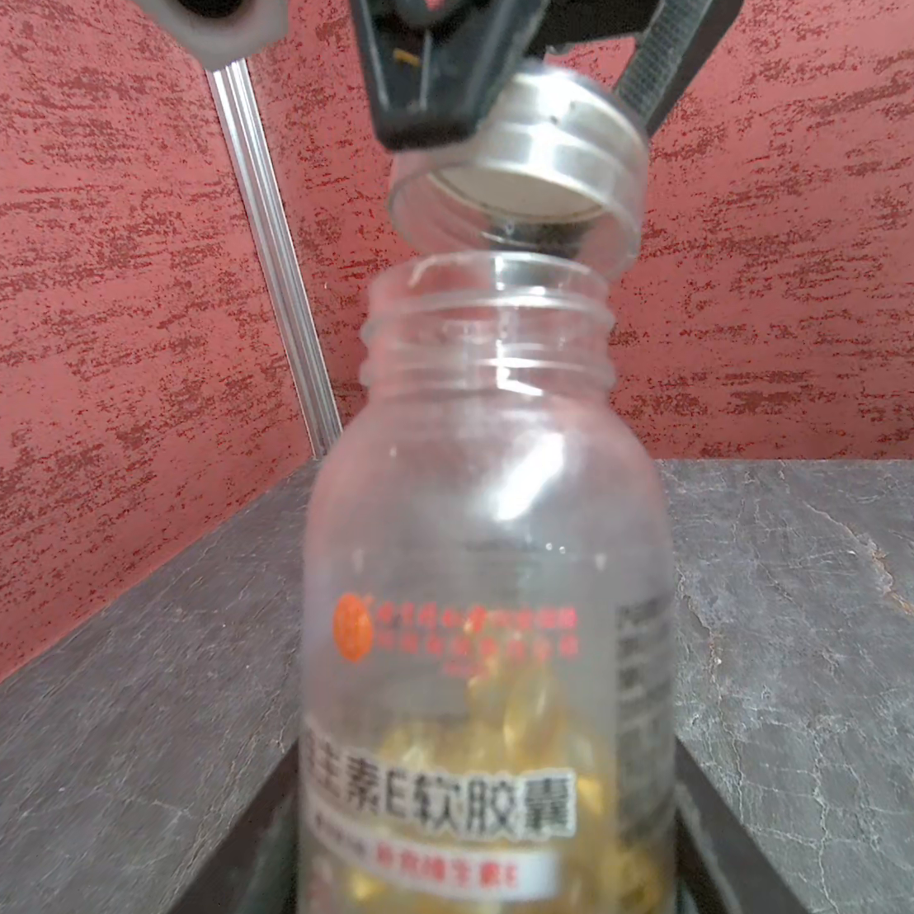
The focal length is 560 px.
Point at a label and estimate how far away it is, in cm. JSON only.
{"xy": [464, 874], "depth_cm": 5.4}
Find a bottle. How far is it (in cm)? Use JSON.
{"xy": [508, 775], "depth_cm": 5.5}
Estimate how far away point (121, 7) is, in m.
0.540
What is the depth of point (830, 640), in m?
0.319
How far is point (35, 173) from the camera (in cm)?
46.7
